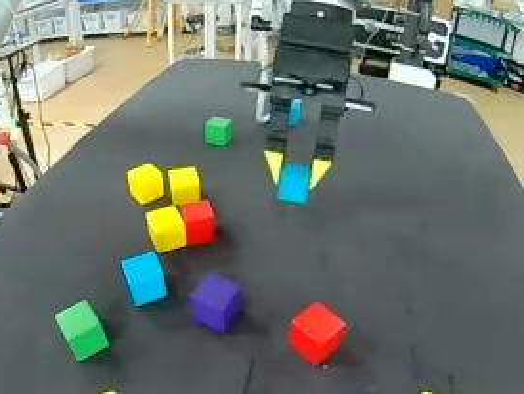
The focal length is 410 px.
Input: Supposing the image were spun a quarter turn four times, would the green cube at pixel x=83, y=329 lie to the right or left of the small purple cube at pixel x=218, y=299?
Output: left
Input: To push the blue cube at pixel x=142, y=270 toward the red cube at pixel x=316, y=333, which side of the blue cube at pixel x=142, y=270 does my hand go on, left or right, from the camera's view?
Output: left
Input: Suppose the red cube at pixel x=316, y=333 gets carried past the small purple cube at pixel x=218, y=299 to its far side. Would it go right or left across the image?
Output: left
